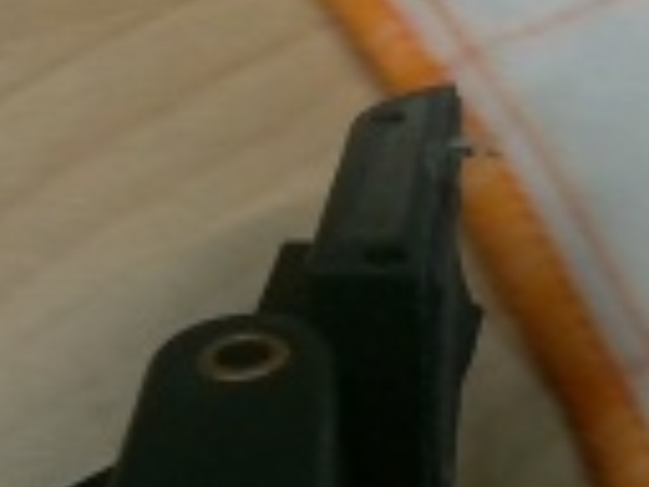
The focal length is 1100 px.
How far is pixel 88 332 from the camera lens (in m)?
0.131

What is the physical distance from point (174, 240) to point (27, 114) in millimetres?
26

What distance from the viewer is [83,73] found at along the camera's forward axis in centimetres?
14.7

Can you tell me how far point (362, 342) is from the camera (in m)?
0.076

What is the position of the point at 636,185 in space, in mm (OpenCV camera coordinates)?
(40, -7, 137)

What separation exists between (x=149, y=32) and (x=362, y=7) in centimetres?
2.9

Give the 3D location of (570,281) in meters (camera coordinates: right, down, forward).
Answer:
(0.030, 0.005, 0.132)

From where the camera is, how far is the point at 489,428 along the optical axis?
4.89 inches

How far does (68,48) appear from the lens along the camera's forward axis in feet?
0.488

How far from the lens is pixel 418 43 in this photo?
148 mm

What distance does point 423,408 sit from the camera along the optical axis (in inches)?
3.05

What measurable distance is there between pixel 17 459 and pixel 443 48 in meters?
0.072

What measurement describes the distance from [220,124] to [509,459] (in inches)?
2.18

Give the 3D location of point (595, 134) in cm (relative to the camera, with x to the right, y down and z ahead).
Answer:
(3.6, -1.4, 14.1)

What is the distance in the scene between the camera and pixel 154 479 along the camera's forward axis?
0.208 ft

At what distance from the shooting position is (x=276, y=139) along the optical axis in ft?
0.465
